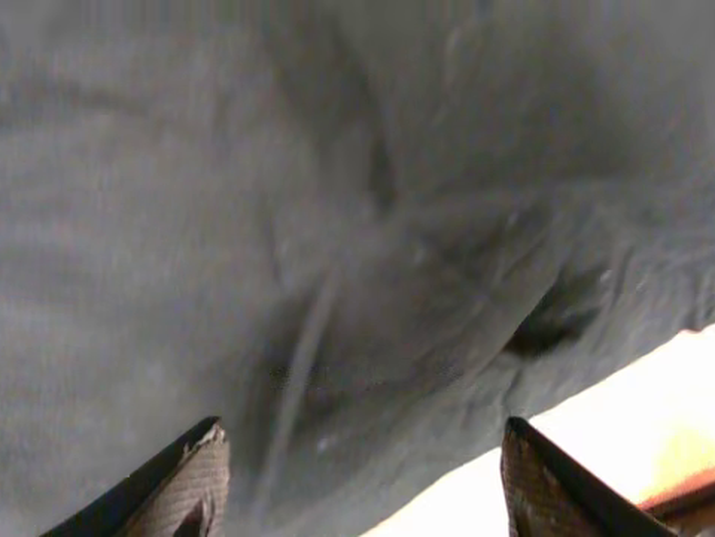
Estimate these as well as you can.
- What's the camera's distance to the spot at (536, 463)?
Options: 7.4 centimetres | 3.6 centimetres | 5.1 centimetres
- 7.4 centimetres
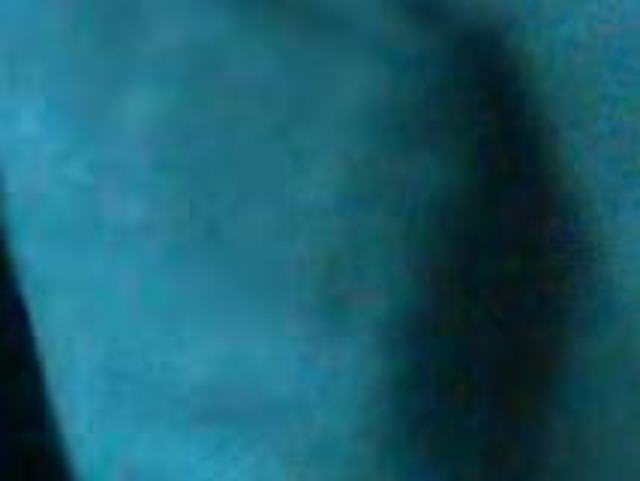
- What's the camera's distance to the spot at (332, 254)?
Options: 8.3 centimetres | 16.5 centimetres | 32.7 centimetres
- 8.3 centimetres
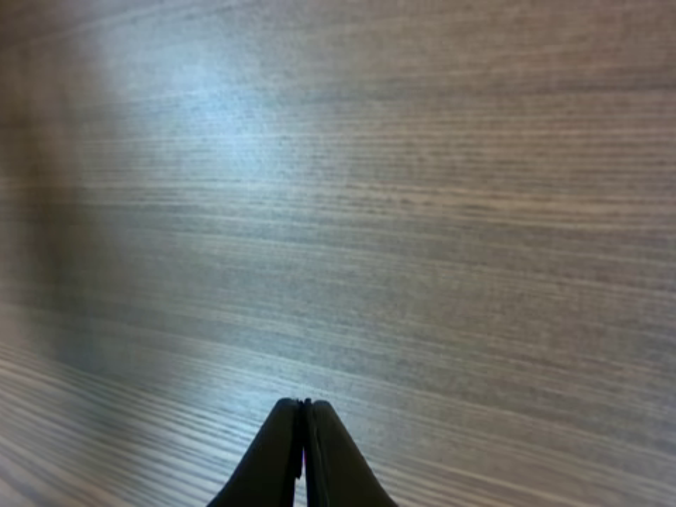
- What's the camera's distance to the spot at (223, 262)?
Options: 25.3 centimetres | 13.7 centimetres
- 25.3 centimetres
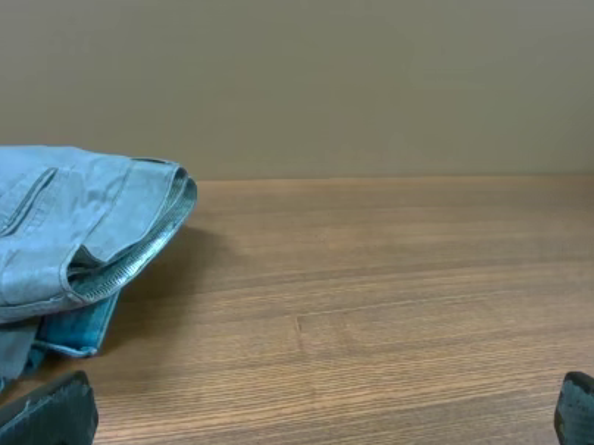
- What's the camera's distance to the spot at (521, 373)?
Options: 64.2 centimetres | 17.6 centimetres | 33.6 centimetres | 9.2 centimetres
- 33.6 centimetres
